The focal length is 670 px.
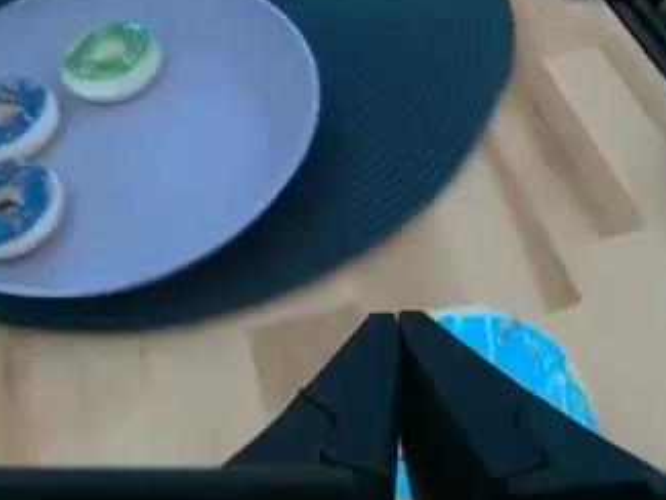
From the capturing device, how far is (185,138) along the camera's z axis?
0.320 m

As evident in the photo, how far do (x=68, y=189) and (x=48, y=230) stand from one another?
33 millimetres

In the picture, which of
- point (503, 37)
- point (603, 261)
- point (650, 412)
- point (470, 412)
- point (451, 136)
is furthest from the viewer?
point (503, 37)

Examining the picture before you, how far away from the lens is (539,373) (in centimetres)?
22.5

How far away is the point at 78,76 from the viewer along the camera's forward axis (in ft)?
1.067

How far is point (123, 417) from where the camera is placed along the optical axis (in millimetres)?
256

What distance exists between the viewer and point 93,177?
0.310 meters

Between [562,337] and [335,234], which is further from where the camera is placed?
[335,234]

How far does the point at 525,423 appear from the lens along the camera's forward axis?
6.8 cm

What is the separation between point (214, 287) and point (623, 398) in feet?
0.549

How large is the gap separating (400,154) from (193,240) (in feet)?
0.343

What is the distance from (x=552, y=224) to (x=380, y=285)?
0.270ft

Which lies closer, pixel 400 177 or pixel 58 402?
pixel 58 402

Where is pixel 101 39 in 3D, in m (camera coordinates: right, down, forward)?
(-0.118, -0.107, 0.335)

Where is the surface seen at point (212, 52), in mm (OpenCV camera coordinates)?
(-63, -103, 343)

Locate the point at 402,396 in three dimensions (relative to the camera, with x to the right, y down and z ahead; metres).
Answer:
(0.009, 0.018, 0.084)

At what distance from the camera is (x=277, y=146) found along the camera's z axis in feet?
0.989

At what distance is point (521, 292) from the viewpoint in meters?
0.276

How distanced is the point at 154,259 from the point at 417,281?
110 millimetres

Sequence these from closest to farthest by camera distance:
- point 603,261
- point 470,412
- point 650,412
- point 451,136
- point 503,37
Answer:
point 470,412 → point 650,412 → point 603,261 → point 451,136 → point 503,37

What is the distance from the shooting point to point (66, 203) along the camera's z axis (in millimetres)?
301

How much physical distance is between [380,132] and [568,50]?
11.9 centimetres
